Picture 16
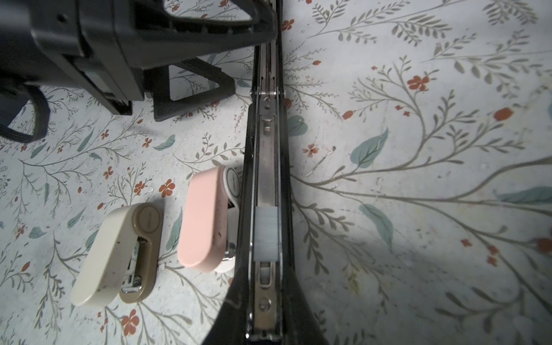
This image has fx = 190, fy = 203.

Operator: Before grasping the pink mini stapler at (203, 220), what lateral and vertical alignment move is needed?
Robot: 34 millimetres left, 13 millimetres up.
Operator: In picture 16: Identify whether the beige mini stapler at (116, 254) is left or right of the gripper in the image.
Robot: Left.
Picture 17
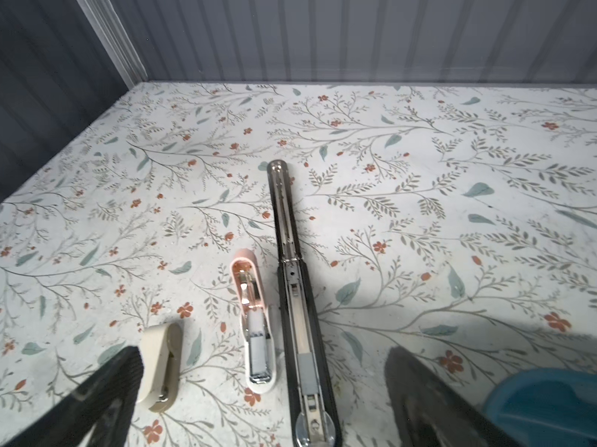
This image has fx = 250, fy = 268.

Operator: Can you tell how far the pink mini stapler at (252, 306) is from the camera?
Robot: 230 millimetres.
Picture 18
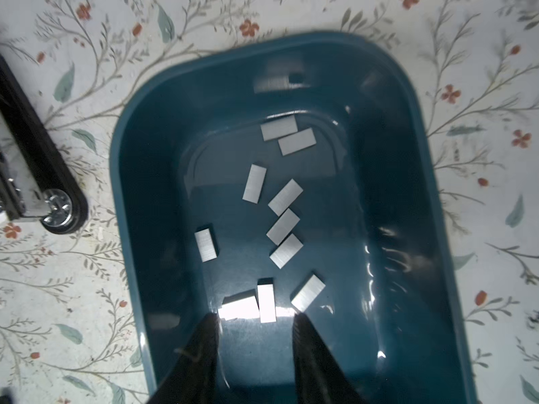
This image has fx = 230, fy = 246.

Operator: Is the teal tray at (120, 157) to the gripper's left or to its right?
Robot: Left.
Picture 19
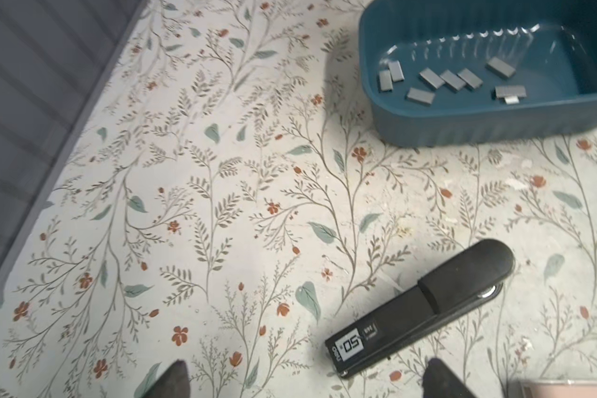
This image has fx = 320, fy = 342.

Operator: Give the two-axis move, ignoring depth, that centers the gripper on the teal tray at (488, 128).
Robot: 168 millimetres right, 10 millimetres up.
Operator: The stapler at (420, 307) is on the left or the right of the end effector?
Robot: Right.
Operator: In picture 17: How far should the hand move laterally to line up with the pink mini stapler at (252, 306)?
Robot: 9 millimetres left.
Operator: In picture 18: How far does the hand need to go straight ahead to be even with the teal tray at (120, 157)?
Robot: 56 millimetres.
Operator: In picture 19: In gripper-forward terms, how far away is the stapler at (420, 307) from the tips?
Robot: 105 millimetres.
